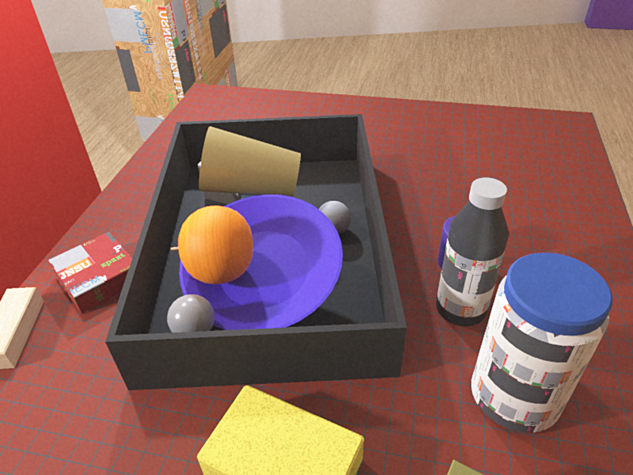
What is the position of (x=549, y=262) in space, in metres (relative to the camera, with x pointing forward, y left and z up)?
(0.406, -0.180, -0.019)

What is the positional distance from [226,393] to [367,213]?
0.287 meters

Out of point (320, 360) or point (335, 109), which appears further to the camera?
point (335, 109)

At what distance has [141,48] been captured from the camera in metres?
1.506

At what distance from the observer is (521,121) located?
85.8cm

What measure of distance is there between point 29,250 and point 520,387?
97.0 cm

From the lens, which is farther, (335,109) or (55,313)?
(335,109)

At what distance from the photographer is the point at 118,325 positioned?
46.6cm

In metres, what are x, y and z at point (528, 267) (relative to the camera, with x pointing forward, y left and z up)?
(0.402, -0.162, -0.023)

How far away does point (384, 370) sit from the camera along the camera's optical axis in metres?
0.496

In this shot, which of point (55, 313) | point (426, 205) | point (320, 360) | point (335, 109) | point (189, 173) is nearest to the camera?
point (320, 360)

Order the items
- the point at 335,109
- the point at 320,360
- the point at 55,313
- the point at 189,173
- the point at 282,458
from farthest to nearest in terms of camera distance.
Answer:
1. the point at 335,109
2. the point at 189,173
3. the point at 55,313
4. the point at 320,360
5. the point at 282,458

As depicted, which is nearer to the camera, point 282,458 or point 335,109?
point 282,458

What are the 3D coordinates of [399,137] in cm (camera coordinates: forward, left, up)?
(83.2, -13.2, 15.8)

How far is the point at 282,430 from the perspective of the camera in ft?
1.389

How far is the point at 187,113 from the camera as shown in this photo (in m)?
0.911

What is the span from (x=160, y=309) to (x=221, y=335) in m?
0.149

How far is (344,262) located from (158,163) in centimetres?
35.3

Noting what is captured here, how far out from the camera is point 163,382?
1.625 ft

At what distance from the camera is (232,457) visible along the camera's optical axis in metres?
0.408

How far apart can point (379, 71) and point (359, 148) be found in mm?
1829

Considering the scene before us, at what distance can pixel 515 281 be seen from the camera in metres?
0.392

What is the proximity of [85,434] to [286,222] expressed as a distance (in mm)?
285
